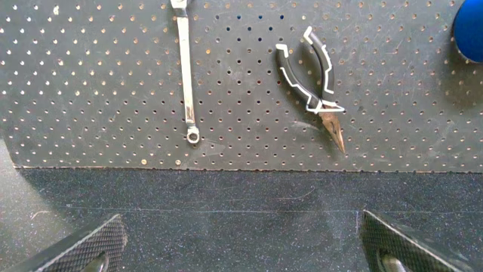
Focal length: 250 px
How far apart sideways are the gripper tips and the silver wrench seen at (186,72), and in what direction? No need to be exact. 8 cm left
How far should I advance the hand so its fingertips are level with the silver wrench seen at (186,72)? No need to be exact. 24 cm
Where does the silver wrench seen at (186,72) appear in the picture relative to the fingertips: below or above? above
